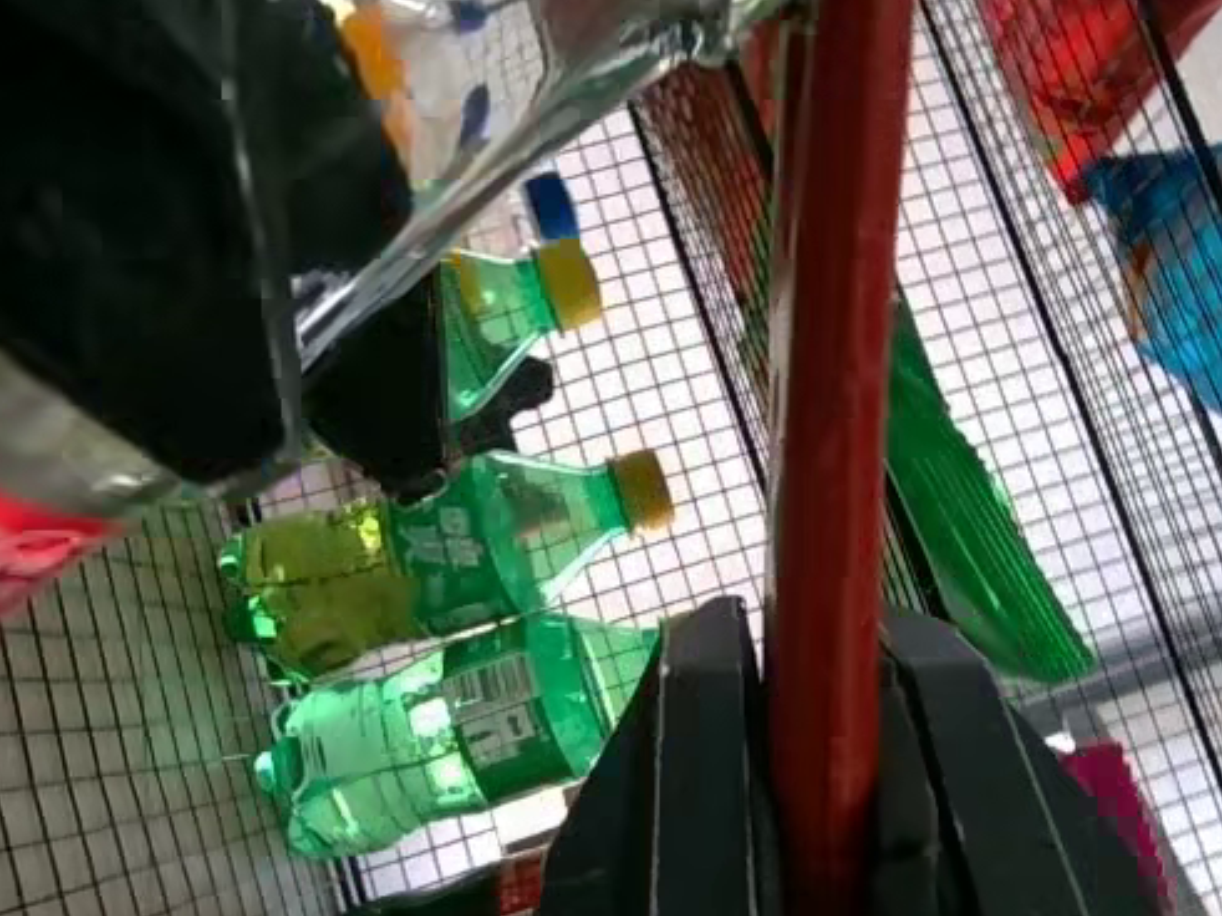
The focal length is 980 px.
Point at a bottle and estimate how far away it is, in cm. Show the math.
Pixel: (508, 713)
Opposite edges: (437, 649), (490, 805)
Span in pixels = sqrt((490 - 437)^2 + (805 - 649)^2) = 165 px
Real span ≈ 5.6 cm
Depth = focal length * real span / span in pixels = 980 * 5.6 / 165 = 33.3 cm
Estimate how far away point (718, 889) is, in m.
0.06
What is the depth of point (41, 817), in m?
0.22
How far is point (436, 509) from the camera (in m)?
0.33
